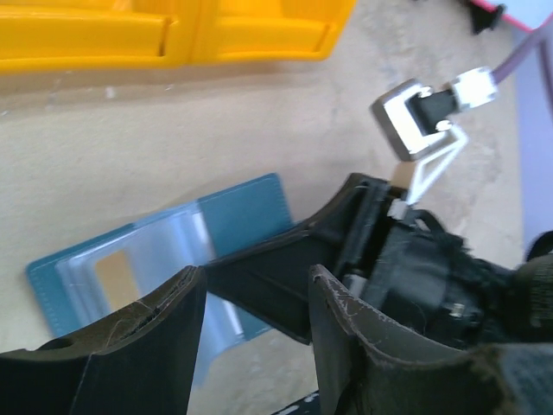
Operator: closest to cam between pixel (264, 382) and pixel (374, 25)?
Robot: Pixel (264, 382) is nearer.
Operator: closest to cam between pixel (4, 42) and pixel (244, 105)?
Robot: Pixel (4, 42) is nearer.
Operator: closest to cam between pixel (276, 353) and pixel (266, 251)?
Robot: Pixel (266, 251) is nearer.
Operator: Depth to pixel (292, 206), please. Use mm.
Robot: Somewhere near 295 millimeters.
